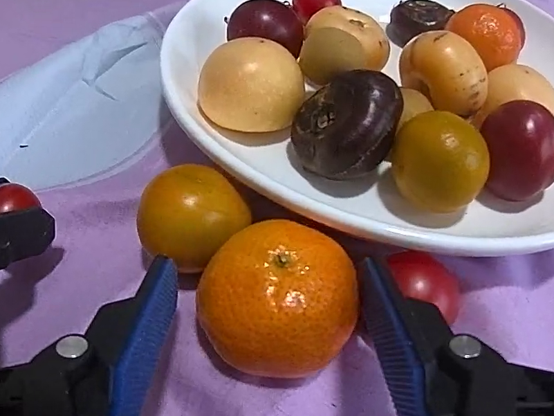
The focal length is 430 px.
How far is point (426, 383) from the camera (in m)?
0.070
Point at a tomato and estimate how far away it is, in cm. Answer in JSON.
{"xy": [420, 277], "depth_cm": 11.9}
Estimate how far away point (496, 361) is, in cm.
7.0
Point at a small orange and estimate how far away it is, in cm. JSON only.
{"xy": [279, 290], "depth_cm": 10.5}
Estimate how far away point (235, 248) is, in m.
0.118
